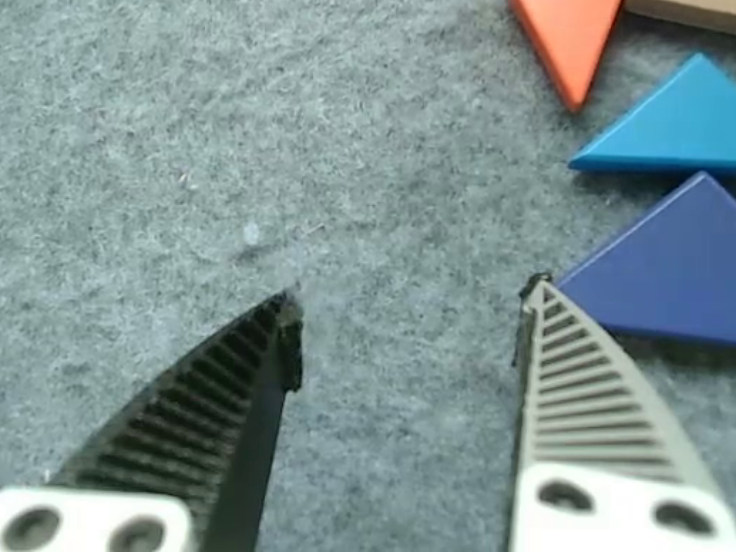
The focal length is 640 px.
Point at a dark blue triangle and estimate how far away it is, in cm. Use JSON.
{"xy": [694, 269], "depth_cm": 12.6}
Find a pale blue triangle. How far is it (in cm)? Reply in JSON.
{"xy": [694, 125], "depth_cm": 13.1}
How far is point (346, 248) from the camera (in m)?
0.154
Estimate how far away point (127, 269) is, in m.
0.169
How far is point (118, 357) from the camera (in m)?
0.165
